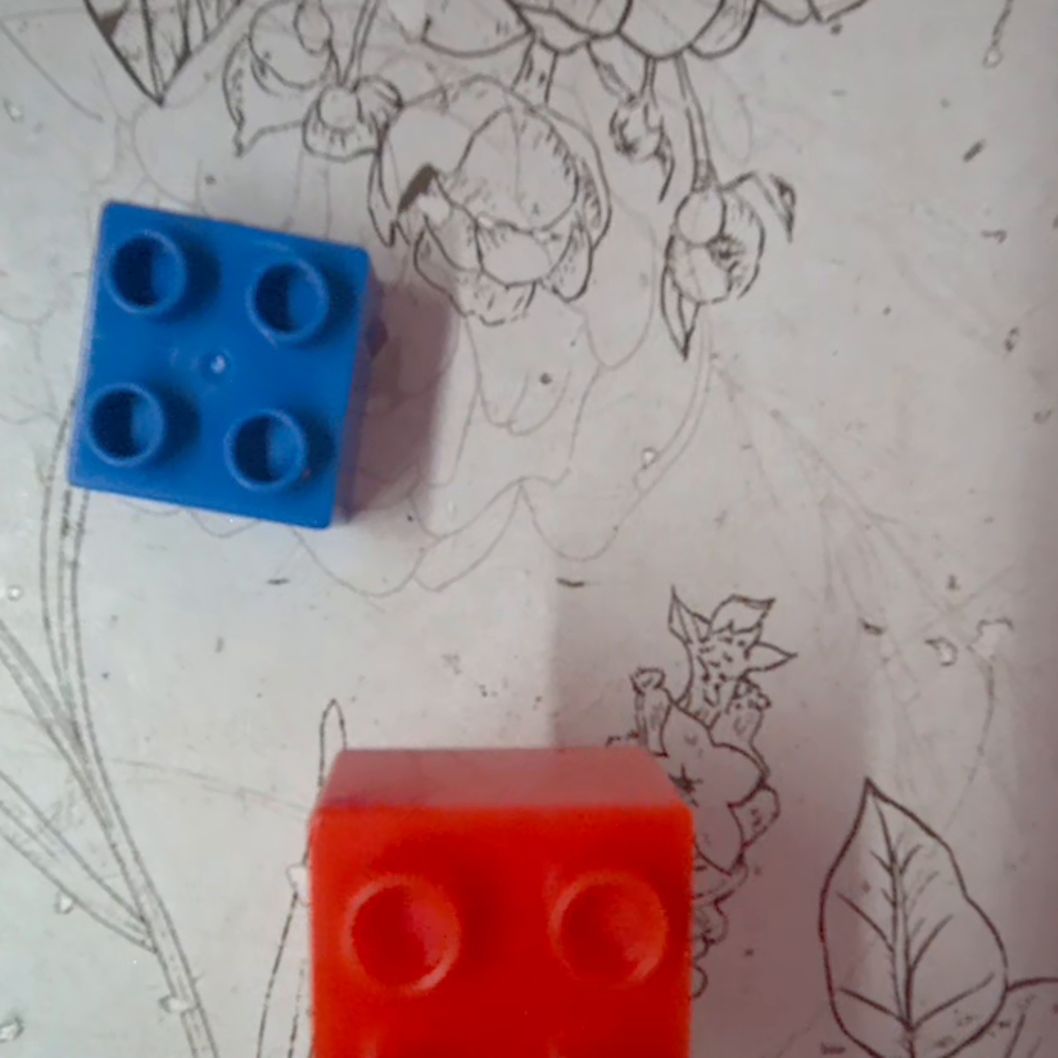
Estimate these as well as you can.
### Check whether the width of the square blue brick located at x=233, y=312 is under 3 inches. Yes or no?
yes

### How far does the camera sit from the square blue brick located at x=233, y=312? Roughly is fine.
12 centimetres, roughly.

